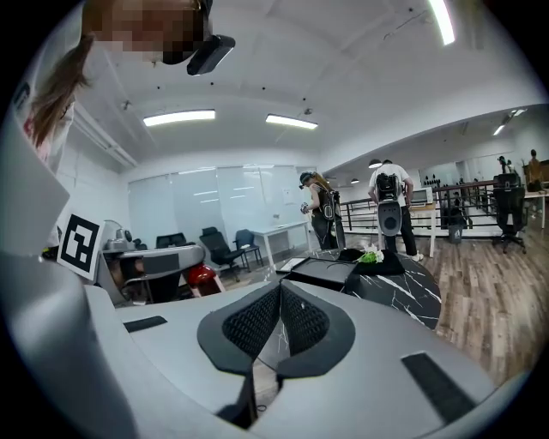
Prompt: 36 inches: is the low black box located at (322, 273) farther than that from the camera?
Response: No.

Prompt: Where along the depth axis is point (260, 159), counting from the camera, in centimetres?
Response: Depth: 338.2 centimetres.

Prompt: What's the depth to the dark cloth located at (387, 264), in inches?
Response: 18.6 inches, roughly.

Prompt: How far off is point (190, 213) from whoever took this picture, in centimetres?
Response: Point (190, 213) sits about 258.2 centimetres away.

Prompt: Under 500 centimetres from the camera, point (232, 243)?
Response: Yes.

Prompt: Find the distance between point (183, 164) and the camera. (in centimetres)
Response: Approximately 255.3 centimetres.

